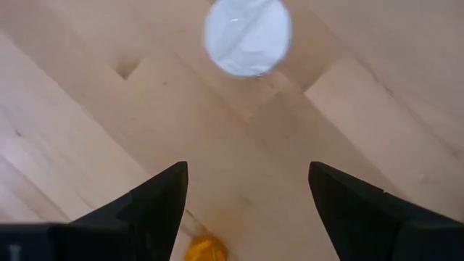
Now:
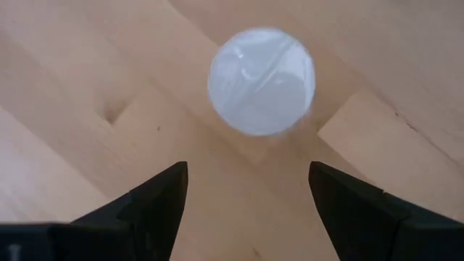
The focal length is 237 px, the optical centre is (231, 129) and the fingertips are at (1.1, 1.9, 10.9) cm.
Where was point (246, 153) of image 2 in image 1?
[239, 110]
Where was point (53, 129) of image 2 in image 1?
[76, 83]
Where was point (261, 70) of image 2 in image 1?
[245, 21]
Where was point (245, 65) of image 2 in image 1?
[232, 17]
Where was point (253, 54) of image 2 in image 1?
[238, 7]
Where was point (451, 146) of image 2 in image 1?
[425, 112]
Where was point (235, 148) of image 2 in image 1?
[229, 105]
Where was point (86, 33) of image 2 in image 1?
out of view
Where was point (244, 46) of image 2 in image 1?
[231, 3]
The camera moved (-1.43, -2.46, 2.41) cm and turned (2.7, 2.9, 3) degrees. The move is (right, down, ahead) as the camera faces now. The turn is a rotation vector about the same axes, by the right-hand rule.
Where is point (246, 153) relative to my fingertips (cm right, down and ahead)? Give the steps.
Match in image 1: (239, 110)
Lens distortion: small
Corrected for the turn = (239, 110) rotated by (-2.7, -2.9, -3) degrees = (226, 121)
Parallax in y = 121 - 153 = -32 px
Pixels from centre = 121 - 129 = -8 px
Depth = (focal length × move down - pixels from centre × move ahead) / parallax = (237 × (-2.46) - (-8) × 2.41) / (-32) = (-583.02 - (-19.28)) / (-32) = -563.74 / (-32) = 17.6 cm
Right of the camera = (x - centre x) × depth / focal length = (246 - 231) × 17.6 / 237 = 1.1 cm
Down from the camera = (y - centre y) × depth / focal length = (153 - 129) × 17.6 / 237 = 1.8 cm
Offset = (right, down, depth) - fingertips = (1.1, 1.8, 17.6) - (1.1, 1.9, 10.9) = (0.0, -0.1, 6.7) cm
Between the fingers? no
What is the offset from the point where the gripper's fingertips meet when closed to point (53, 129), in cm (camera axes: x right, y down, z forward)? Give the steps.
Match in image 1: (76, 83)
Lens distortion: small
Corrected for the turn = (76, 83) rotated by (-2.7, -2.9, -3) degrees = (58, 102)
Parallax in y = 102 - 129 = -27 px
Pixels from centre = 102 - 129 = -27 px
Depth = (focal length × move down - pixels from centre × move ahead) / parallax = (237 × (-2.46) - (-27) × 2.41) / (-27) = (-583.02 - (-65.07)) / (-27) = -517.95 / (-27) = 19.2 cm
Right of the camera ≈ -14.7 cm
Down from the camera ≈ 0.0 cm
Offset = (right, down, depth) - fingertips = (-14.7, 0.0, 19.2) - (1.1, 1.9, 10.9) = (-15.8, -1.9, 8.3) cm
Between the fingers? no
